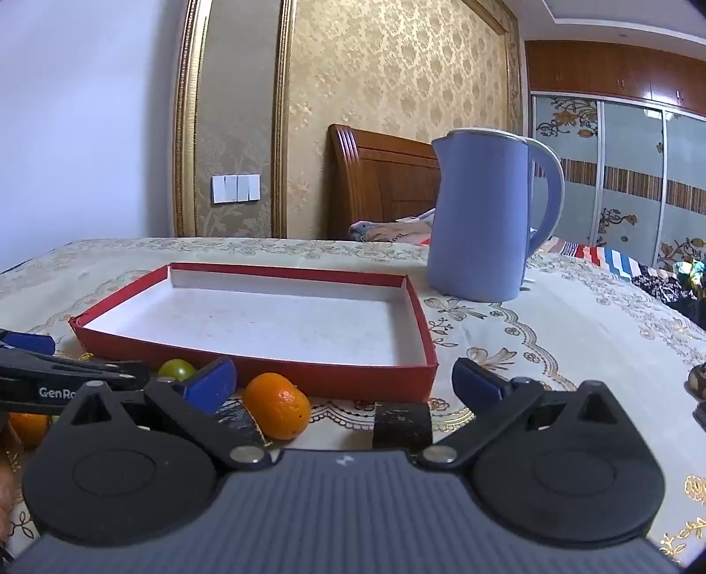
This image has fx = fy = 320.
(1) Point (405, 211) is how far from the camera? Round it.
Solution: Point (405, 211) sits about 151 cm away.
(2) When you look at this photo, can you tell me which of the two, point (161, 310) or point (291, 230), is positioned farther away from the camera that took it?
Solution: Point (291, 230) lies farther out.
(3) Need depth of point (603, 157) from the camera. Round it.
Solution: About 238 cm.
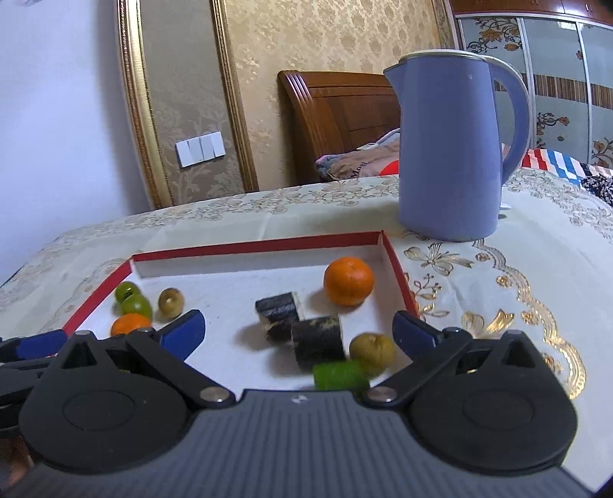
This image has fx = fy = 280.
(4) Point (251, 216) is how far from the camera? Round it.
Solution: Point (251, 216) sits about 48 cm away.
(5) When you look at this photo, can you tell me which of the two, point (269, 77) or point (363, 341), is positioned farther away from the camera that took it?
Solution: Point (269, 77) lies farther out.
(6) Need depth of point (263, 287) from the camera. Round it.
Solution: About 29 cm.
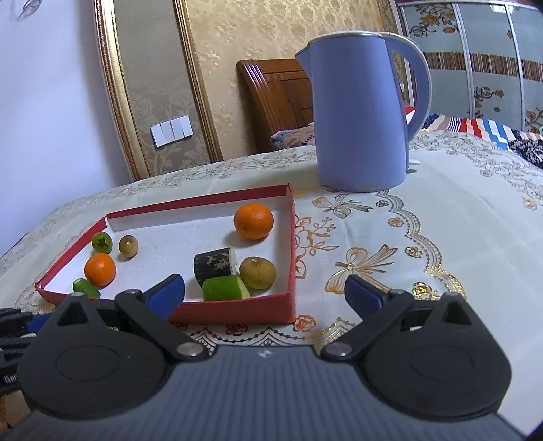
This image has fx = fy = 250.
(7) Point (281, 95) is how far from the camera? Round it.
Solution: Point (281, 95) sits about 120 cm away.
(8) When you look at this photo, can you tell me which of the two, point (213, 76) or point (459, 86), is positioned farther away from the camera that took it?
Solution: Point (459, 86) lies farther out.
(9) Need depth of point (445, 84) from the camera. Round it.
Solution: About 230 cm.
